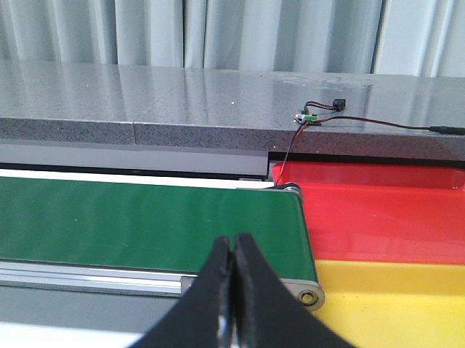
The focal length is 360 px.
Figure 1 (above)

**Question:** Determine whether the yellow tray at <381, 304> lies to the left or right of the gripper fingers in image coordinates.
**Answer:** Right

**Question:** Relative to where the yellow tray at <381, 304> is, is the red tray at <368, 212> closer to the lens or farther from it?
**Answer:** Farther

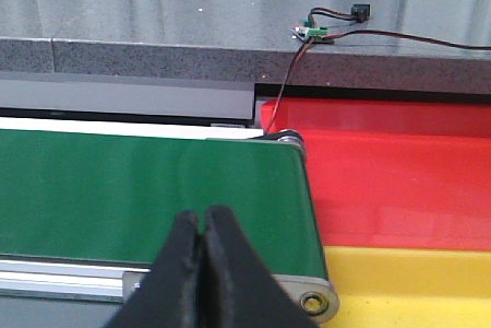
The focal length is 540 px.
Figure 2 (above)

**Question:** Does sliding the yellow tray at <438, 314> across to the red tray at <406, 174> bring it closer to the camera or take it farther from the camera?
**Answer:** Farther

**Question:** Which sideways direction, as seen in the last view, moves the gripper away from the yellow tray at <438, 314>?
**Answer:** Left

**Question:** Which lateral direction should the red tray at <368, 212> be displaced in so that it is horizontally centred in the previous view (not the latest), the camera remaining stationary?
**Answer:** Left

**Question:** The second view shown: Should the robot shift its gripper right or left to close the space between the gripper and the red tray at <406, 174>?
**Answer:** Right

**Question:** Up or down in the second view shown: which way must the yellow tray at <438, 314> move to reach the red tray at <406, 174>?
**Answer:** Up

